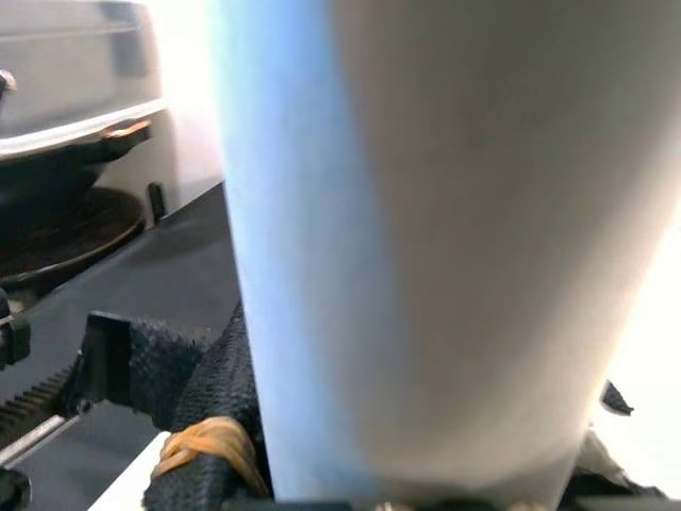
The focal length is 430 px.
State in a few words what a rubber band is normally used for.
Holding things together
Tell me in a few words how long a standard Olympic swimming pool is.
50 metres
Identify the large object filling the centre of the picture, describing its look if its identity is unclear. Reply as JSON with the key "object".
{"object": "smooth, pale grey-white tapered cylindrical object"}
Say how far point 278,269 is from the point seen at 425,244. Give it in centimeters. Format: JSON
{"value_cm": 1.8}
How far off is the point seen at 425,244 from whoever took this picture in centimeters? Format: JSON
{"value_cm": 4.4}
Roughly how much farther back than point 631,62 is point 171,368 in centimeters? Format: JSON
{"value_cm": 4.7}
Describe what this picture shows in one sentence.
A large, smooth, pale tapered object fills the middle of a close-up view, with black gripper-like parts and a tan elastic band at the lower left and dark, blurry equipment behind.
